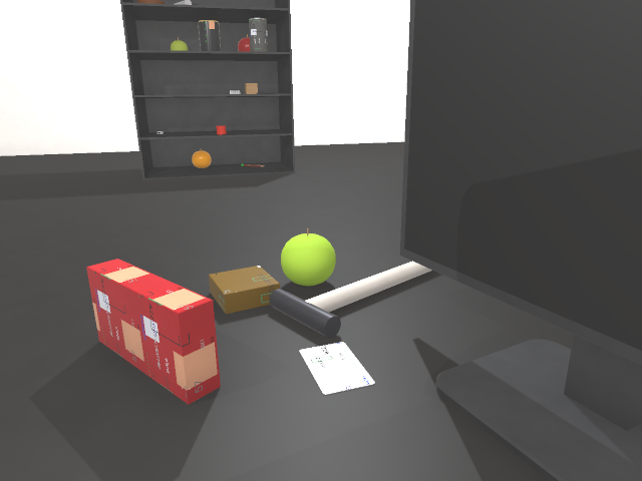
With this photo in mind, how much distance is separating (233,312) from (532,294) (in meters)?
0.363

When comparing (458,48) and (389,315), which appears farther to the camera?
(389,315)

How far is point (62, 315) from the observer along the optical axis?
0.600 m

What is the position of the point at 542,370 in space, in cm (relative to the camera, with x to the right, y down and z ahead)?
(21.8, 12.8, 44.7)

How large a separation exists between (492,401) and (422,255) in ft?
0.623

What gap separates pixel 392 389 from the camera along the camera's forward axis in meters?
0.437

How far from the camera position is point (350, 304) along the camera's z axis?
0.622 metres

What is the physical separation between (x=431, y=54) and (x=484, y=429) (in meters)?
0.369

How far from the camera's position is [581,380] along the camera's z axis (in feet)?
1.290

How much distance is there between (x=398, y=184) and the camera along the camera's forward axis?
1.494 meters

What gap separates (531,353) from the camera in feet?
1.567

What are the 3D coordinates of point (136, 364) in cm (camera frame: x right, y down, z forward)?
(-19.2, 12.9, 47.4)

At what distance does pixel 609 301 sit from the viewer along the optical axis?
0.351 meters

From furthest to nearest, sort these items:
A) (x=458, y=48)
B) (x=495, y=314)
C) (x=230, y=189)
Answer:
(x=230, y=189)
(x=495, y=314)
(x=458, y=48)

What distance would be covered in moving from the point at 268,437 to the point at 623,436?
0.283 m

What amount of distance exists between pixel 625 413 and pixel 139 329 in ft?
1.424

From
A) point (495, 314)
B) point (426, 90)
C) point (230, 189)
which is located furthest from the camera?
point (230, 189)

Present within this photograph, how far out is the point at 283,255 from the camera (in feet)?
2.184

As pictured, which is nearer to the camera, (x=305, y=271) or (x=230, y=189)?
(x=305, y=271)

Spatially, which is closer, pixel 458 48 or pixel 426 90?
pixel 458 48

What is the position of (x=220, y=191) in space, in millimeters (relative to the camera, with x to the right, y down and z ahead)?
(-314, -151, 1414)

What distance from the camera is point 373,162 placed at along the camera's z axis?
2.032 meters

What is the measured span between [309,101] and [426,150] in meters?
2.429
